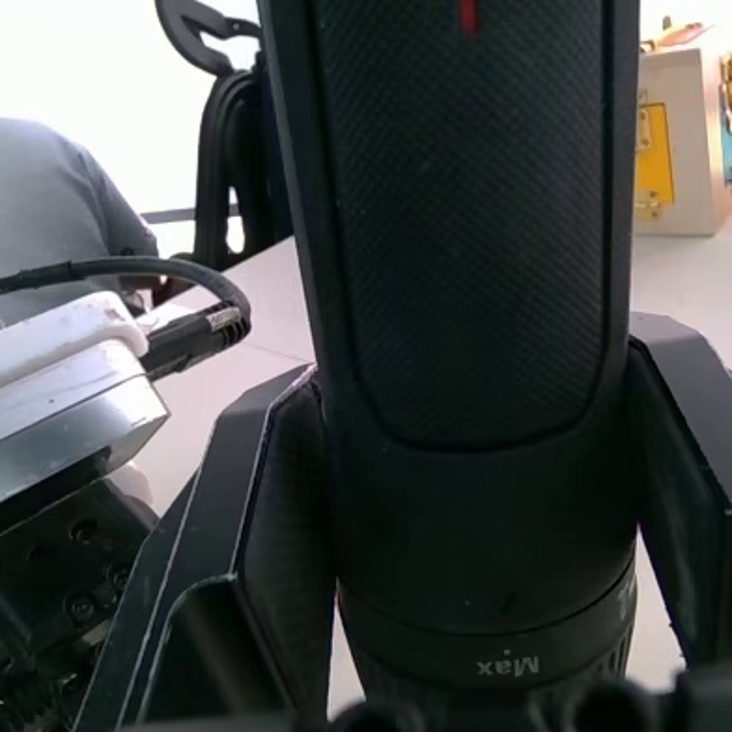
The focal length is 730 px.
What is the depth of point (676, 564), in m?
0.067
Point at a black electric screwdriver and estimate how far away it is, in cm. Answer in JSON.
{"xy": [452, 42], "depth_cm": 5.9}
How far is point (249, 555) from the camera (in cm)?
6.2
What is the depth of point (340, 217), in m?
0.065
